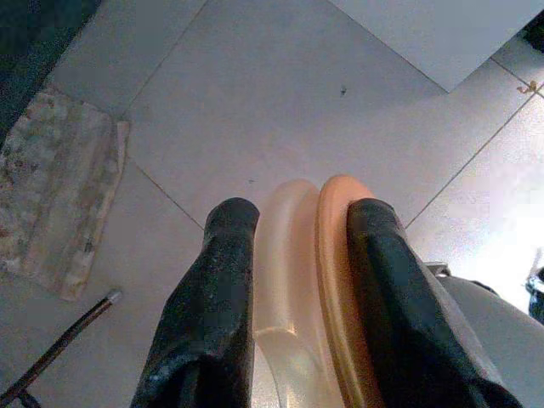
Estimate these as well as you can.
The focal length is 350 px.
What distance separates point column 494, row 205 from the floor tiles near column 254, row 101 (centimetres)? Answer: 47.8 centimeters
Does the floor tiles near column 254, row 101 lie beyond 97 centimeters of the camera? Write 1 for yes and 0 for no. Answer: 0
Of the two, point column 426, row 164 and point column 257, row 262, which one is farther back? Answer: point column 426, row 164
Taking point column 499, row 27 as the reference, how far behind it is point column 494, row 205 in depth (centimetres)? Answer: 20.5 centimeters
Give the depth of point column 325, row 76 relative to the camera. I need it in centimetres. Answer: 65.2 centimeters
